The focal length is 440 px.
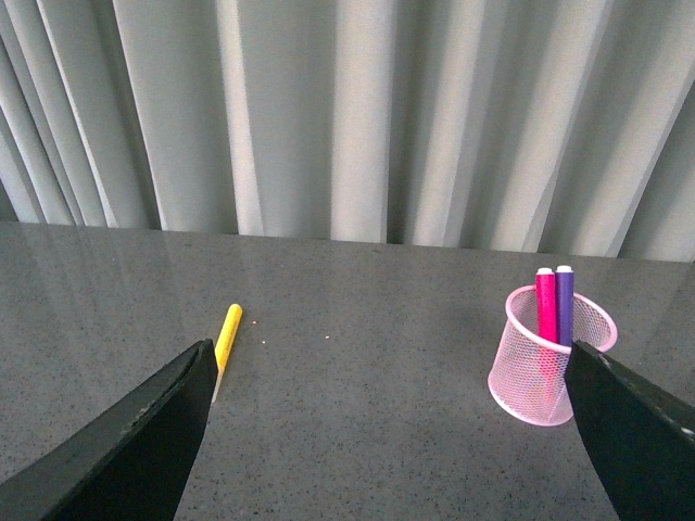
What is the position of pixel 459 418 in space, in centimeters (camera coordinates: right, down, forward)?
(10.3, 13.9, 39.4)

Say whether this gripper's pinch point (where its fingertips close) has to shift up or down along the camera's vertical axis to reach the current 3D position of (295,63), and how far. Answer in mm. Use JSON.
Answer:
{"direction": "up", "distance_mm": 283}

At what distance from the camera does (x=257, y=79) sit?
0.545 m

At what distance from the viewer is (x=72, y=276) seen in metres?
0.572

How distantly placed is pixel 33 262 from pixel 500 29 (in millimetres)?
687

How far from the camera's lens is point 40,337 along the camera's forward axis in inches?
18.43

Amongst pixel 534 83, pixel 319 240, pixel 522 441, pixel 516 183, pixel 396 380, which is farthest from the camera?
pixel 319 240

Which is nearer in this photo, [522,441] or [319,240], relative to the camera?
[522,441]

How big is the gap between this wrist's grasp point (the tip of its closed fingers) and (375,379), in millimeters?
343

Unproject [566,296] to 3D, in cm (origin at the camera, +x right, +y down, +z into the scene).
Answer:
(18.6, 2.6, 36.6)

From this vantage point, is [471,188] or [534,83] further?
[471,188]

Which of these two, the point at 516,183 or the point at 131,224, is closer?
the point at 516,183

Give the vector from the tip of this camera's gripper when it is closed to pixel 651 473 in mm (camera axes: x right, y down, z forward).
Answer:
(44, 15, -26)

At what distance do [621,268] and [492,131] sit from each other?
0.288 m

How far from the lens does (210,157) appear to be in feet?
2.134

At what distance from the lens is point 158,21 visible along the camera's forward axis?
0.520 meters

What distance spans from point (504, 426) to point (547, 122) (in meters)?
0.389

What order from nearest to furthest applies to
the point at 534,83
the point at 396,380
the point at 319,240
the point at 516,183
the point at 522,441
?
the point at 522,441 < the point at 396,380 < the point at 534,83 < the point at 516,183 < the point at 319,240

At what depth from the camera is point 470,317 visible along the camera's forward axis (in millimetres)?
524

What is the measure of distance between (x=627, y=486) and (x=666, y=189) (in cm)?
71.0

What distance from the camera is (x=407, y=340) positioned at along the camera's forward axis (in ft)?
1.588

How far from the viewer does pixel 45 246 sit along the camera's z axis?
633mm

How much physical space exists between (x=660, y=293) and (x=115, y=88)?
0.803 m

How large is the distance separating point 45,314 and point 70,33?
341 millimetres

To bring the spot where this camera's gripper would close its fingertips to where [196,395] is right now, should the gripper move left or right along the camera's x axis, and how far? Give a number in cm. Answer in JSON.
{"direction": "left", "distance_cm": 4.0}

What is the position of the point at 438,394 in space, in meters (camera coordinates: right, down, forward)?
(0.088, 0.123, 0.417)

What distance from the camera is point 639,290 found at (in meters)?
0.595
